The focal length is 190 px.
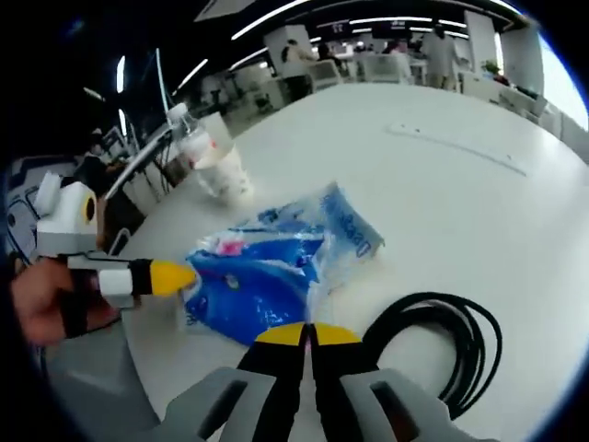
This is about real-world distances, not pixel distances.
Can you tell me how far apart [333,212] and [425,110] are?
0.436 meters

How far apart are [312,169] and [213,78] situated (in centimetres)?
455.6

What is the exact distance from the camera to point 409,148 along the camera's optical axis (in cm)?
25.9

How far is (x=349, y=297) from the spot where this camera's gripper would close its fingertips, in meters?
0.033

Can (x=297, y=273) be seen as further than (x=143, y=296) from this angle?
No

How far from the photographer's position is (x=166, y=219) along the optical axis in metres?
0.341

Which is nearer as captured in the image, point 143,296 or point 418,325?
point 418,325

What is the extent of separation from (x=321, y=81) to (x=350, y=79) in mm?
559

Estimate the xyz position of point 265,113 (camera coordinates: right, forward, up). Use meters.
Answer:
(-0.726, 3.186, 2.197)

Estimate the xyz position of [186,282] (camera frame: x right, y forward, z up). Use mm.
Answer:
(-103, 145, -47)

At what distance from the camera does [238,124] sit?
3187 mm

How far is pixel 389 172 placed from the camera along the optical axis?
233 mm

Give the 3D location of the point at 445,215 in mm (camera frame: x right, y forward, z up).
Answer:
(150, 166, 14)

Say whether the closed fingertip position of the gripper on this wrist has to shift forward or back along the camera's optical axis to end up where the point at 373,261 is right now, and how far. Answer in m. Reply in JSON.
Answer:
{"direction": "forward", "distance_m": 0.035}

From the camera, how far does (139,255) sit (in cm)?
29.3

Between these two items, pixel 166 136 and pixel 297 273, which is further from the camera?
pixel 166 136

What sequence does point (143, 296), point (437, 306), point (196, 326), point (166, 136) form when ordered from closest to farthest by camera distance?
point (437, 306), point (196, 326), point (143, 296), point (166, 136)

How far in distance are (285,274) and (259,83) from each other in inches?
168.75

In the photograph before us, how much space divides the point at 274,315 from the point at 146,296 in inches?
9.56

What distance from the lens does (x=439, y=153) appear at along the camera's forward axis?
0.234 m

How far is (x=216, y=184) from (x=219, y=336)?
0.188 metres

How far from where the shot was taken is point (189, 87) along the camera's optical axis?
9.144 feet

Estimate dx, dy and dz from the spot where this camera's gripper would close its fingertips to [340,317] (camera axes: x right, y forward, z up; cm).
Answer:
(1.8, 1.2, -1.3)

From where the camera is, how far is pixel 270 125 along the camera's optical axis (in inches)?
20.53

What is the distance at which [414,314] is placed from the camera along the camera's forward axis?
11.4 cm

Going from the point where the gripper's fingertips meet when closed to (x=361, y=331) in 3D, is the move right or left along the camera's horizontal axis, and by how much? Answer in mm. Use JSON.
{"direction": "right", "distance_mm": 32}

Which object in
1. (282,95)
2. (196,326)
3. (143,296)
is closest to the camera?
(196,326)
